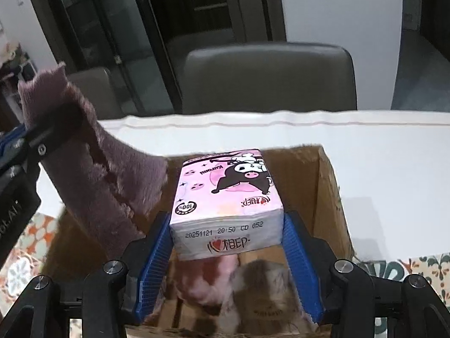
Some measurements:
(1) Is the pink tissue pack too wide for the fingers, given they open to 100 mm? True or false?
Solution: false
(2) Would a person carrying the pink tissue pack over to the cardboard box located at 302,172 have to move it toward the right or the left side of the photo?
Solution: right
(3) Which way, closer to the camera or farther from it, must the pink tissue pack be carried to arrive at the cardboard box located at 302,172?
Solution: farther
